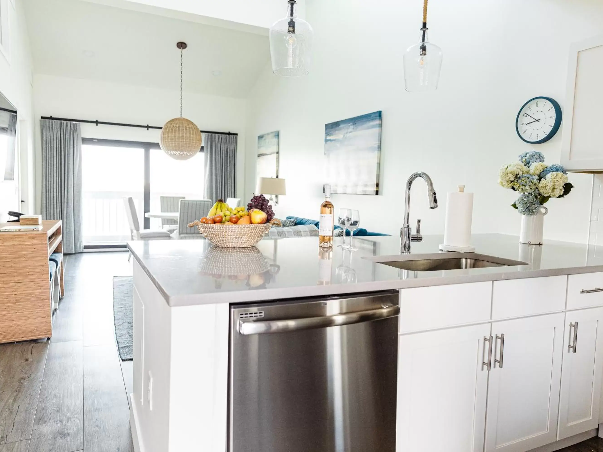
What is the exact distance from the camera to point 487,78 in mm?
3166

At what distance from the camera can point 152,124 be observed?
7633mm

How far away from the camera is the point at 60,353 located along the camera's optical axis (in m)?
2.94

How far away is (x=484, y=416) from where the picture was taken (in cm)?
163

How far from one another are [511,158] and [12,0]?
523 centimetres

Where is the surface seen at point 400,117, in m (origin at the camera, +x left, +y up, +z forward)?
(-0.94, 1.03, 4.10)

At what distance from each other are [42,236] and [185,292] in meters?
2.63

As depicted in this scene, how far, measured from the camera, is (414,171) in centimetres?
404

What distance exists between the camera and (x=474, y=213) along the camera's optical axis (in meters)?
3.33

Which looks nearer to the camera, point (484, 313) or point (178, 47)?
point (484, 313)

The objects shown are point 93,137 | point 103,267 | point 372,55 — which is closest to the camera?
point 372,55

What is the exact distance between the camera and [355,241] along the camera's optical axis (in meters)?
2.46

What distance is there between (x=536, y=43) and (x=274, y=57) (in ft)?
6.16

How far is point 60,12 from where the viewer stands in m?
5.71

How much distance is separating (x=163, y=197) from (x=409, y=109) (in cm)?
499

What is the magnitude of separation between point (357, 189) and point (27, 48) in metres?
4.91

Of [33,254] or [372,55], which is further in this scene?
[372,55]

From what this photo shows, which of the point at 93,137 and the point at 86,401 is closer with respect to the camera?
the point at 86,401

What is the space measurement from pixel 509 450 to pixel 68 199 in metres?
7.20

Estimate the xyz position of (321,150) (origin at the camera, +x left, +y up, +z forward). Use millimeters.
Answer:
(-259, 979, 5587)

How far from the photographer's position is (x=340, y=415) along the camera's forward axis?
1.30m

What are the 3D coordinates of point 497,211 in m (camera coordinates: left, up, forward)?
(-1.42, 0.10, 3.12)

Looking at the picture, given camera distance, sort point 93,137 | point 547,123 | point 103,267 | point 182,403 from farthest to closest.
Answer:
point 93,137
point 103,267
point 547,123
point 182,403
